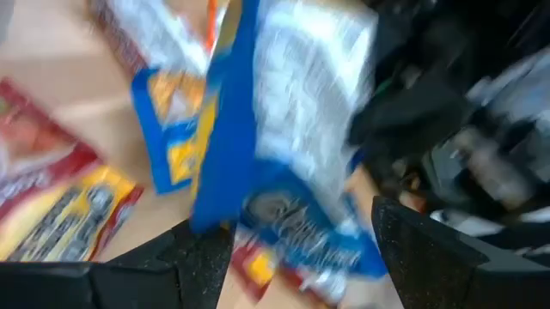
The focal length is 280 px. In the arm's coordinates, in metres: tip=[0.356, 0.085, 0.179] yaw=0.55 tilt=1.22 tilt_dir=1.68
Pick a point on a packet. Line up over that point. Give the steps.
Packet: pixel (284, 147)
Going straight down, the gripper lands at: (106, 283)
Offset right in the picture ≈ -0.029 m (as if seen from straight overhead; perspective puts the point's pixel right of the landing spot)
Offset up in the picture ≈ 0.003 m
Picture right, in the arm's axes = (cos(yaw), sin(yaw)) = (cos(0.55), sin(0.55)) = (0.853, 0.523)
Picture up, in the arm's axes = (-sin(yaw), cos(yaw)) = (-0.523, 0.853)
Move = offset right × picture right + offset up × picture up = -0.029 × (0.853, 0.523) + 0.003 × (-0.523, 0.853) = (-0.026, -0.013) m
New position = tip + move = (0.356, 0.085) + (-0.026, -0.013) = (0.330, 0.072) m
Length of the move = √((-0.026)² + (-0.013)²) = 0.029 m
Lined up before the move (within 0.02 m)? 0.029 ≥ 0.02, so no
